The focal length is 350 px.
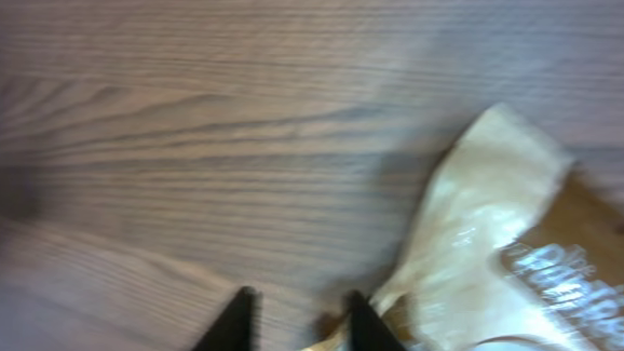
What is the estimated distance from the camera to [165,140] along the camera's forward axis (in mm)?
241

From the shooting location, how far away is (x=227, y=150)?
0.740 ft

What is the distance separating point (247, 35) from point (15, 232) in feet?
0.948

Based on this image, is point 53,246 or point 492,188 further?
point 53,246

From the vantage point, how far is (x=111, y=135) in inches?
10.12

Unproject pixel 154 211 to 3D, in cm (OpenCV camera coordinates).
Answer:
(-11.5, 2.6, 25.4)

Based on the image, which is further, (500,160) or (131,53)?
(131,53)

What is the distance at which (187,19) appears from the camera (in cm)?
22.1

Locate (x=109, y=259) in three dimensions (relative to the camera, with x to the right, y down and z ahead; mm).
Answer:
(-163, 68, 278)

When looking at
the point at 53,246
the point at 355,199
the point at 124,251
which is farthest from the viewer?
the point at 53,246

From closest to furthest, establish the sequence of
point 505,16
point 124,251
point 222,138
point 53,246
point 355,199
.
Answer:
1. point 505,16
2. point 355,199
3. point 222,138
4. point 124,251
5. point 53,246

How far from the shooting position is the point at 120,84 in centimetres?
24.7

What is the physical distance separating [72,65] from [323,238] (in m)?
0.227

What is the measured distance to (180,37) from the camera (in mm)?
224

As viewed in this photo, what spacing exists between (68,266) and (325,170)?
24.9 cm

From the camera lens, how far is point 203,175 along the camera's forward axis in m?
0.235

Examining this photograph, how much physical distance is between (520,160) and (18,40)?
364 millimetres

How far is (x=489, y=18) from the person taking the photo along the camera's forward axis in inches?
6.55

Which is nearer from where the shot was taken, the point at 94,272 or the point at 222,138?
the point at 222,138

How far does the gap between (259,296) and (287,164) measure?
9.3cm

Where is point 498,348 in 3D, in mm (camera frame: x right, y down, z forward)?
(96, 89, 180)

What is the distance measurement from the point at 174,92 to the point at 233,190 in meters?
0.077

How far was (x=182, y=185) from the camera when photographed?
24.2 cm
